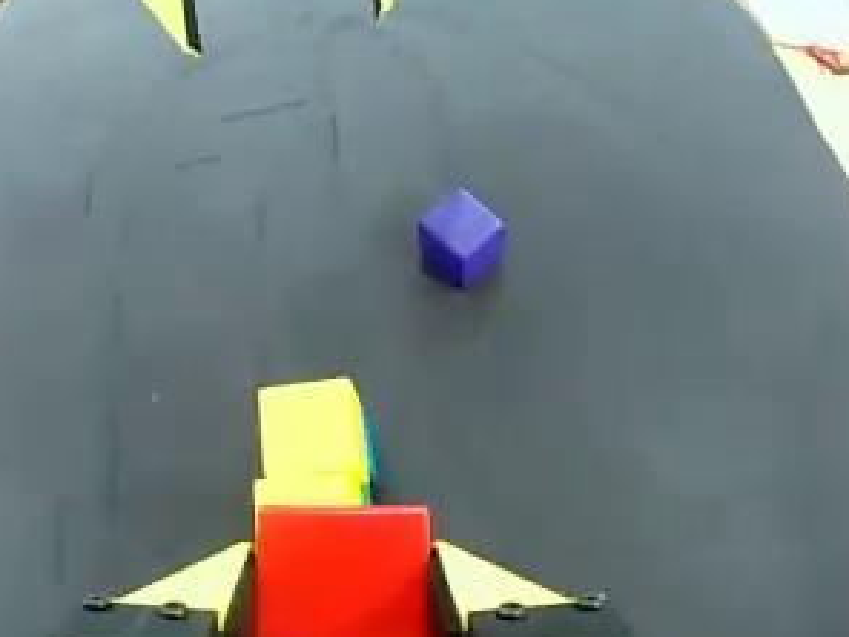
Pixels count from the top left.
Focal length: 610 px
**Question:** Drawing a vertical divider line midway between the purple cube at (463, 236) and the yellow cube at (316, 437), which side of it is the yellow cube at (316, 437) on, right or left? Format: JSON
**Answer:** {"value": "left"}

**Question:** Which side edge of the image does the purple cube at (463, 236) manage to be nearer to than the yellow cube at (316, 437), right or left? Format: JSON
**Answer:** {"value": "right"}

